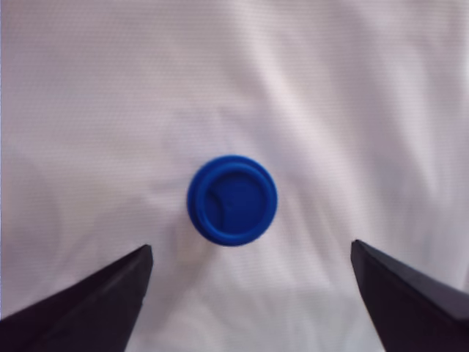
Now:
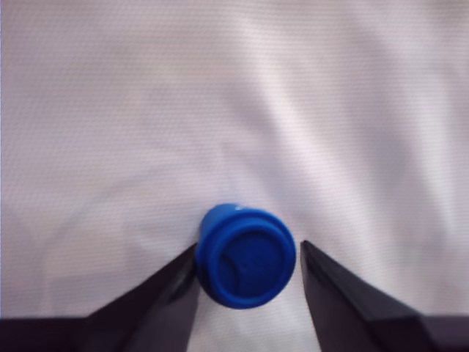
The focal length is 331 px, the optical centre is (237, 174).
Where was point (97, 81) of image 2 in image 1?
[108, 48]
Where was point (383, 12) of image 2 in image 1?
out of view
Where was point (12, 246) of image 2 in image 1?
[31, 197]
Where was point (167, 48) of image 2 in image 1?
[169, 19]
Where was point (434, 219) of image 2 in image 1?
[416, 181]
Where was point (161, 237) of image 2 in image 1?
[165, 192]
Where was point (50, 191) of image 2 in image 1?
[66, 147]
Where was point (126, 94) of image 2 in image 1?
[133, 61]
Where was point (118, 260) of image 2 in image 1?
[126, 213]
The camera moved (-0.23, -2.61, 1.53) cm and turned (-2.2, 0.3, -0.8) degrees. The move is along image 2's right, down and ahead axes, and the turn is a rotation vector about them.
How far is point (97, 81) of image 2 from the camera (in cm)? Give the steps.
Same point in image 1: (108, 48)
Lens distortion: small
With the camera's turn undone = (108, 48) rotated by (2.2, -0.3, 0.8) degrees = (106, 31)
Disparity in y = 31 - 81 = -50 px
Pixels from centre = 31 - 174 = -143 px
Depth = (focal length * move down - pixels from centre * move ahead) / disparity = (331 * (-2.61) - (-143) * 1.53) / (-50) = (-863.91 - (-218.79)) / (-50) = -645.12 / (-50) = 12.9 cm
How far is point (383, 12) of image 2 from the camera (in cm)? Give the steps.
Same point in image 1: out of view, so can't triangulate
Depth: about 15.4 cm
